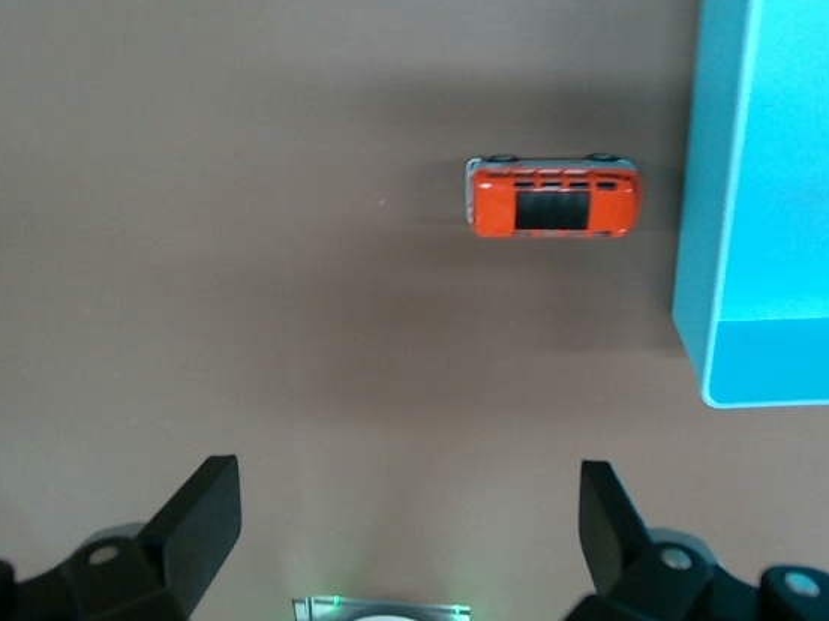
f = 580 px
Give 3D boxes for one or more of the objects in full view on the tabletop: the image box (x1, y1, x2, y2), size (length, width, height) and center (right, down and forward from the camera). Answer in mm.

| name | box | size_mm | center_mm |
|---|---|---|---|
| orange toy van | [466, 153, 642, 238] | [113, 47, 64] | [93, -84, 398] |

